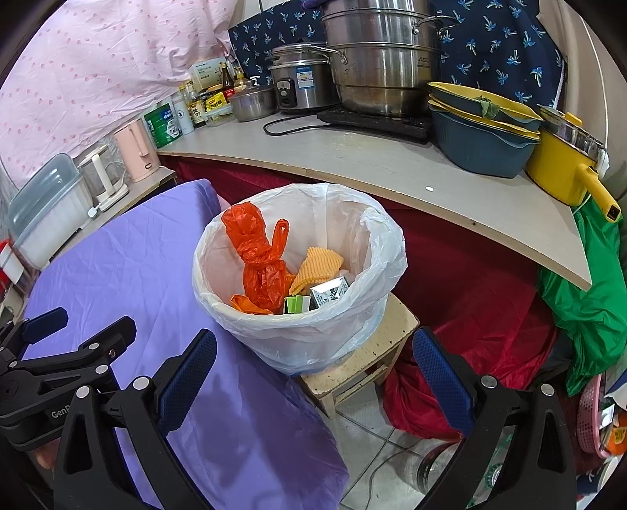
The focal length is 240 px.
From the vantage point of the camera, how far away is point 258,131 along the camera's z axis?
620 millimetres

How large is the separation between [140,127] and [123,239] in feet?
1.77

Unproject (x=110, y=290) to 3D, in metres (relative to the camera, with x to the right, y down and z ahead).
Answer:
(-0.347, 0.046, 0.300)

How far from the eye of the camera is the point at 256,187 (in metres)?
0.62

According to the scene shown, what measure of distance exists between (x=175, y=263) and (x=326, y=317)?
10.18 inches

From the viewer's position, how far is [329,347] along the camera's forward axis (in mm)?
271

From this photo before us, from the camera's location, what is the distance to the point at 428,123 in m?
0.41

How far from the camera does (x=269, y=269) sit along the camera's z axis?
0.32 metres

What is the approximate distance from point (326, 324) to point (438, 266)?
1.107 feet

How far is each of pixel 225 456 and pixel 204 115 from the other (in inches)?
41.55

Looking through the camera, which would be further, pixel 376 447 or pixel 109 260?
pixel 376 447

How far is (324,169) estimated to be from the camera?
0.38 metres

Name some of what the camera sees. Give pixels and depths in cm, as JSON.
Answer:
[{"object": "green carton", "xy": [296, 304], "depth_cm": 26.3}, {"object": "small stool", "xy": [392, 334], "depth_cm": 45.6}, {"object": "curved counter", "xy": [372, 165], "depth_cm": 37.5}, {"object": "white-lined trash bin", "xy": [376, 251], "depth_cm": 24.0}, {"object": "knotted orange plastic bag", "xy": [259, 259], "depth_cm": 30.9}, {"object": "silver carton", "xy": [329, 292], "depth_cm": 29.0}]

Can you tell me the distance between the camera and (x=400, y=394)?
68.1cm

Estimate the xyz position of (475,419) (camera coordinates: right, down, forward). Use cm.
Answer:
(4.9, 4.8, 5.0)

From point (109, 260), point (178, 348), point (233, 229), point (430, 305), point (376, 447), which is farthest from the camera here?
point (376, 447)

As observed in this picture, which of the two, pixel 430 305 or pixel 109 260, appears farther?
pixel 430 305

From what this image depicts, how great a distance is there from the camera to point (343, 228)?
377 mm
